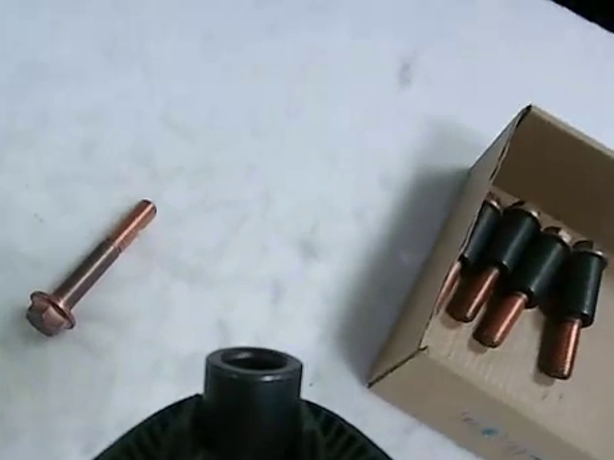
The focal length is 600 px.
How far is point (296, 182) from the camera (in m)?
0.297
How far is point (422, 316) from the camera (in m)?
0.242
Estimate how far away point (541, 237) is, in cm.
29.1
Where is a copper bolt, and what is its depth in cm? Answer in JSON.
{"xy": [494, 329], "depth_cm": 27.4}
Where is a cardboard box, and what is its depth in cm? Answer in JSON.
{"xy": [571, 452], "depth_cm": 22.3}
